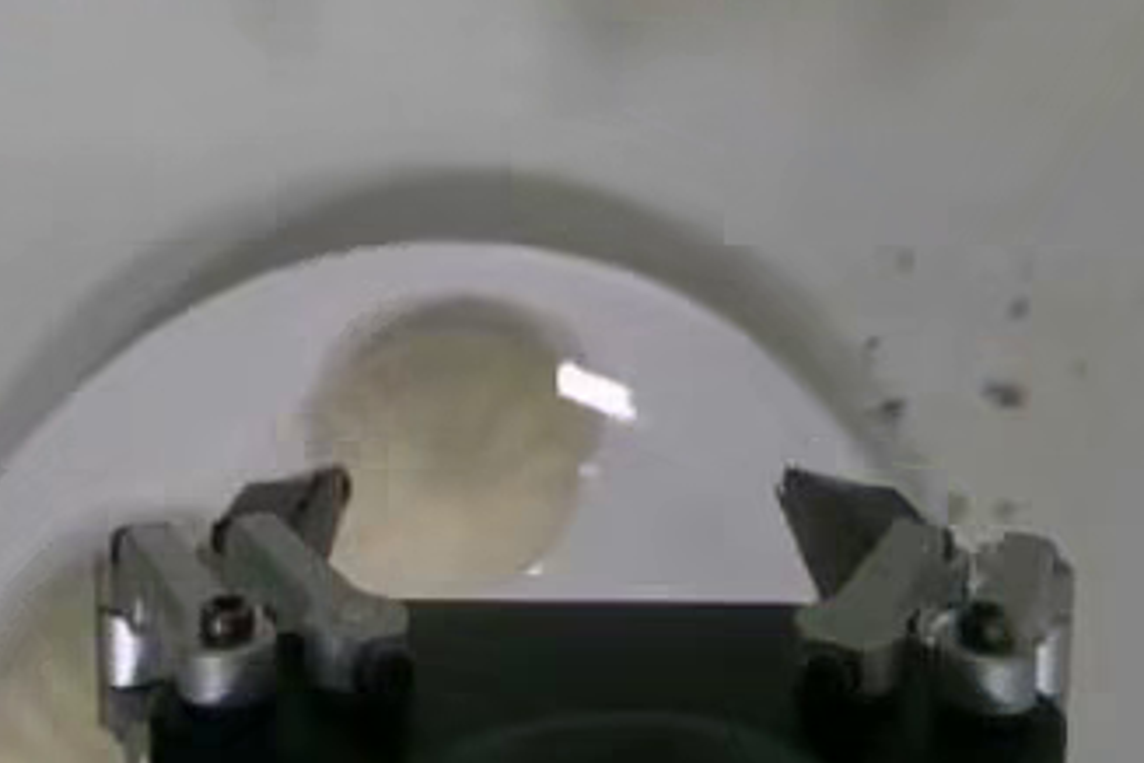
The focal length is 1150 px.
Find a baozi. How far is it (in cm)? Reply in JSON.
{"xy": [453, 432], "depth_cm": 34.7}
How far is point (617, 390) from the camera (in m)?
0.35
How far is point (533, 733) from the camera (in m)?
0.14
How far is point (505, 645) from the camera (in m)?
0.16
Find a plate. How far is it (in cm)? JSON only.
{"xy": [99, 397], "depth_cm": 32.0}
